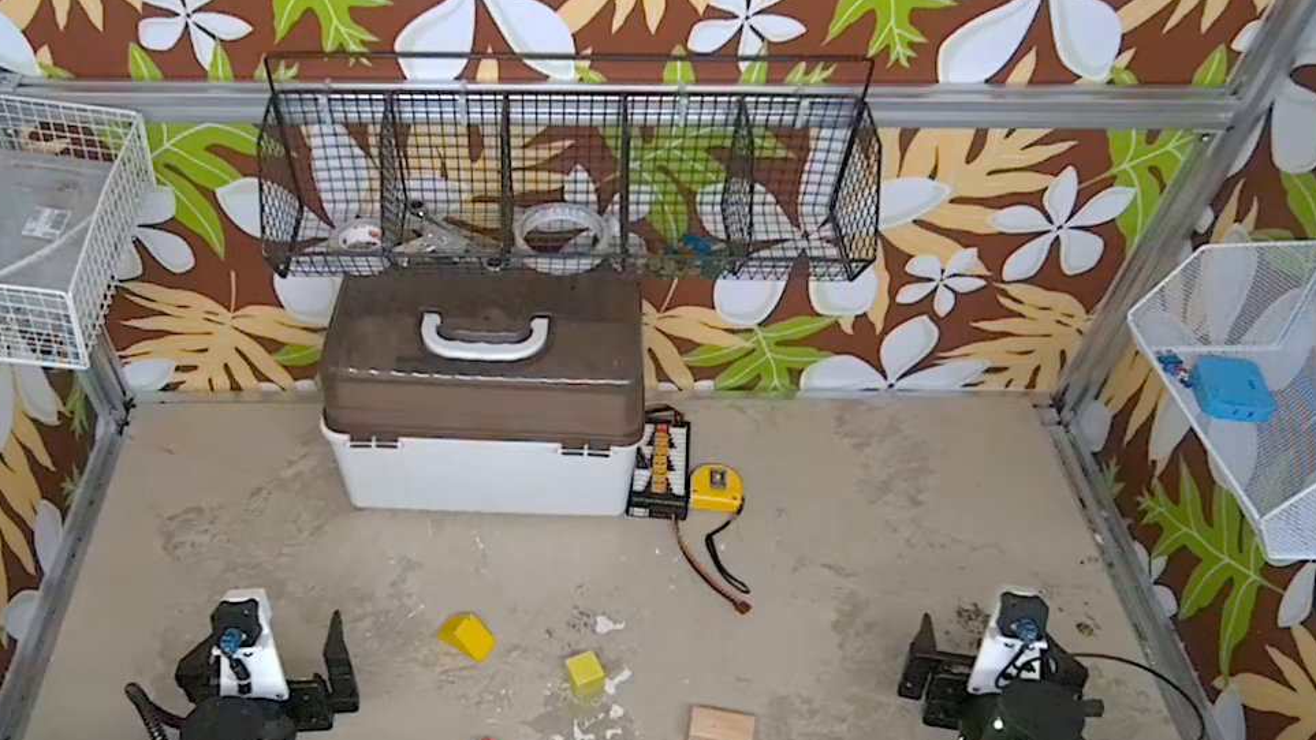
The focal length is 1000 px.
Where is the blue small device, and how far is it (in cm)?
(1238, 388), 87.5 cm
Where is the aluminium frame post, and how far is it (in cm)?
(1283, 62), 90.5 cm
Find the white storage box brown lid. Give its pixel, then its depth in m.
(470, 392), 0.960 m
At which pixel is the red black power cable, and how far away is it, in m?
(731, 582), 1.056 m
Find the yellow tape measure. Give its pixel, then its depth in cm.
(720, 489), 111.1 cm
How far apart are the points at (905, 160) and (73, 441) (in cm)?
98.6
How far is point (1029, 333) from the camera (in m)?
1.20
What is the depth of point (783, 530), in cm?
111.0
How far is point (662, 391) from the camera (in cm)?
126.8
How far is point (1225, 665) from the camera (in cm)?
100.3
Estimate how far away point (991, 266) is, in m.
1.12
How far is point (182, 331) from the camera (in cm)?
119.3
